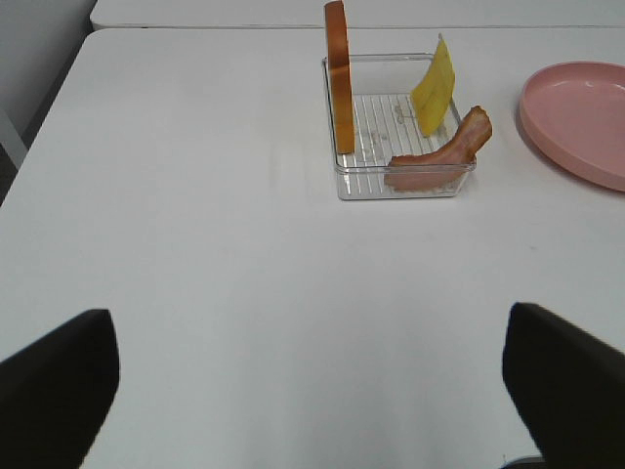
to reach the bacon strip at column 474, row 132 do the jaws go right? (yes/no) Yes
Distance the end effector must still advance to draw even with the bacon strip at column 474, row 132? 344 millimeters
